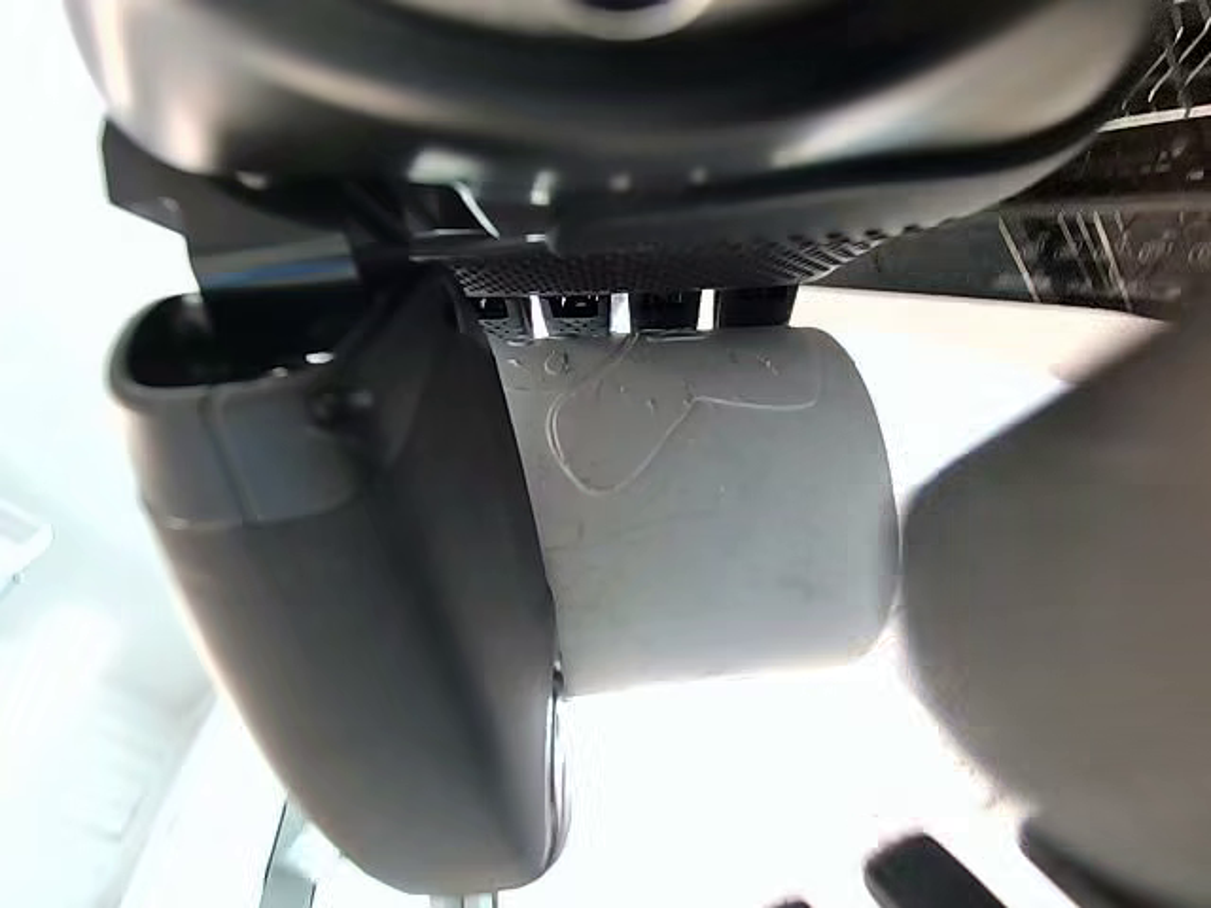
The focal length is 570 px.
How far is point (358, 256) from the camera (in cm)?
5.1
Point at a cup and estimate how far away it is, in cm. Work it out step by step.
Pixel: (701, 513)
Edge pixels: (684, 337), (725, 675)
Size in the image = √((725 − 684)² + (675 − 337)²) = 340 px
Actual size ≈ 5.4 cm
Depth = focal length × actual size / size in the image = 570 × 5.4 / 340 = 9.1 cm
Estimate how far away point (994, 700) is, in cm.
11.1
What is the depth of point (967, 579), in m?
0.108
